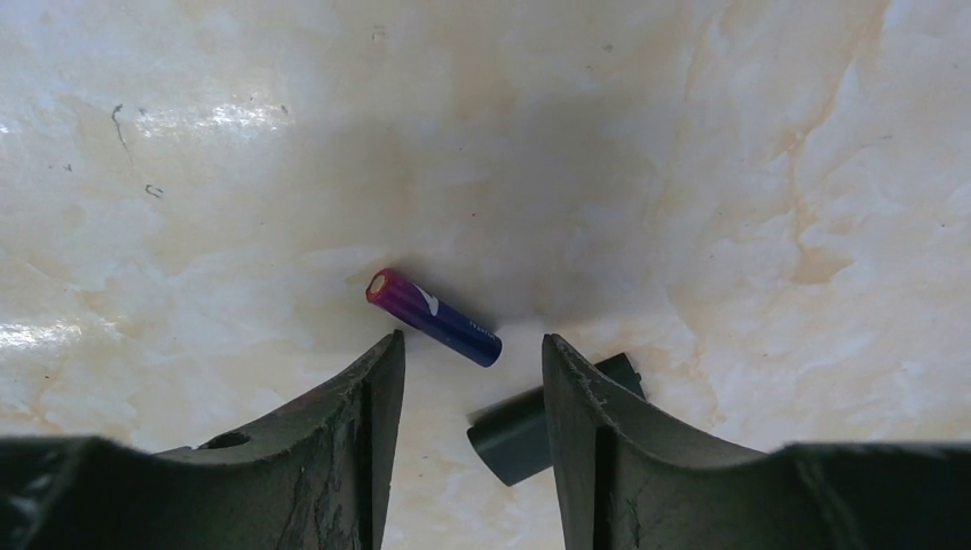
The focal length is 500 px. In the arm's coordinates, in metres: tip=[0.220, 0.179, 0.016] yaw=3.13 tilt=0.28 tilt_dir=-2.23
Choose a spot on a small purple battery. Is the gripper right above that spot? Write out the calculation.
Small purple battery: pixel (395, 295)
Going straight down, the gripper lands at: (472, 346)
Error right in the picture ≈ -0.020 m
Error up in the picture ≈ 0.024 m
Picture right, in the arm's axes = (cos(yaw), sin(yaw)) = (cos(3.13), sin(3.13)) = (-1.000, 0.012)
Picture up, in the arm's axes = (-sin(yaw), cos(yaw)) = (-0.012, -1.000)
Move = error right × picture right + error up × picture up = -0.020 × (-1.000, 0.012) + 0.024 × (-0.012, -1.000) = (0.020, -0.024) m
Target = tip + move = (0.220, 0.179) + (0.020, -0.024) = (0.240, 0.155) m
Distance to move = √(0.020² + (-0.024)²) = 0.031 m
Lined up (within 0.02 m)? 0.031 ≥ 0.02, so no
